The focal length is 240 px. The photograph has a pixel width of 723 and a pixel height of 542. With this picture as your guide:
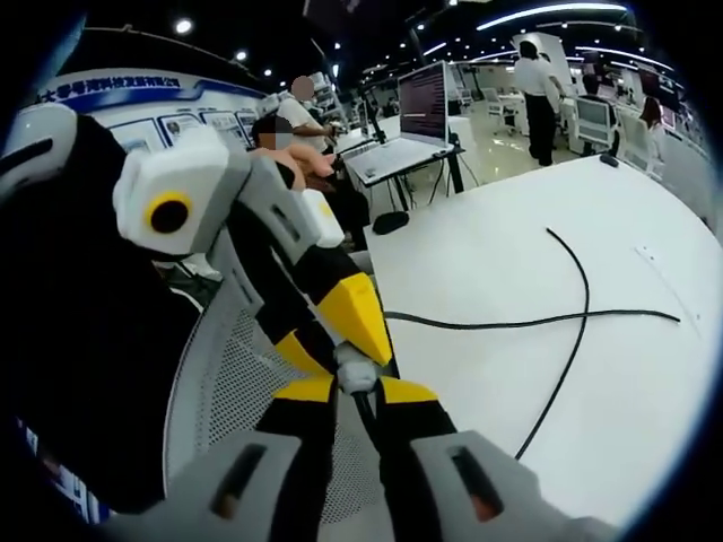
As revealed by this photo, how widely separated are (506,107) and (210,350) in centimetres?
450.5

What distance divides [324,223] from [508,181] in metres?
0.719

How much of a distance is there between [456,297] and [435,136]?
446 millimetres

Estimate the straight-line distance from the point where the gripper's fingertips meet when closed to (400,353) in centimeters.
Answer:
22.7

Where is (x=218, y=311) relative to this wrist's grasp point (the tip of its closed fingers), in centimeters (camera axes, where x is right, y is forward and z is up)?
(-14.0, 7.1, 2.7)

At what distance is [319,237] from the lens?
10.8 centimetres

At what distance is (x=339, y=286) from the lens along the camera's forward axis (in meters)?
0.105

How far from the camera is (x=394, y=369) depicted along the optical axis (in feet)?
1.091

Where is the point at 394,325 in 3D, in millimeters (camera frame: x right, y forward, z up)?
(54, 381, -83)

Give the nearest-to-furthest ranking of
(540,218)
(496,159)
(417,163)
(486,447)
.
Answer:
(486,447) < (540,218) < (417,163) < (496,159)

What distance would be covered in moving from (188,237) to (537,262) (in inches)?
19.07

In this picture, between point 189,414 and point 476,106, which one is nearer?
point 189,414

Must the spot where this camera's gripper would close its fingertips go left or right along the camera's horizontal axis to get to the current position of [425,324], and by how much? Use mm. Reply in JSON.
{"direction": "right", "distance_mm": 96}

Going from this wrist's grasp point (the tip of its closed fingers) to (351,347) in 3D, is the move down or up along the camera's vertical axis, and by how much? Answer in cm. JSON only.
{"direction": "up", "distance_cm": 2.5}

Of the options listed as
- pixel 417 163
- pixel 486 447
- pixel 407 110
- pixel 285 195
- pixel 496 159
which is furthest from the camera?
pixel 496 159

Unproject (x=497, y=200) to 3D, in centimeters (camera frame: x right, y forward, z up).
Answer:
(35.9, 53.7, 19.7)

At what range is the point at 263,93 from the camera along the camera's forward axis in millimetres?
3374

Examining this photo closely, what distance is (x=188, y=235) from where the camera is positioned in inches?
4.17

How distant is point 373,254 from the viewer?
552 millimetres

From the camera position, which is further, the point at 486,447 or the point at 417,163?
the point at 417,163

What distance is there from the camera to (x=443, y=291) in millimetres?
395

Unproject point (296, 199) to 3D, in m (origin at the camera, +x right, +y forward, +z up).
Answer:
(-0.031, 0.108, 0.036)

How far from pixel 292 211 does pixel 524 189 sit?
0.684 meters

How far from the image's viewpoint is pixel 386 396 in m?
0.088

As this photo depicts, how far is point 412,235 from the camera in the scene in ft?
1.813

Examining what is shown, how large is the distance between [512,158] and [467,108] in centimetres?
284.2

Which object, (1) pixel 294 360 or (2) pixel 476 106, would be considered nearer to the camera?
(1) pixel 294 360
